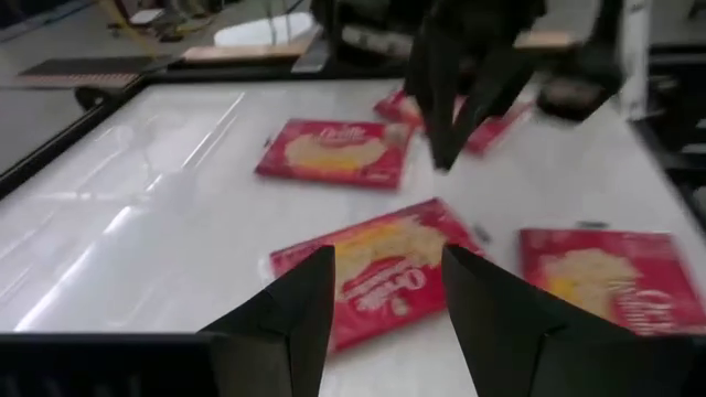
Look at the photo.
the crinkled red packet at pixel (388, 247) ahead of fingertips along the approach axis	15.9 centimeters
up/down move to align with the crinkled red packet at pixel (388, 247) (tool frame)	down by 7.6 centimeters
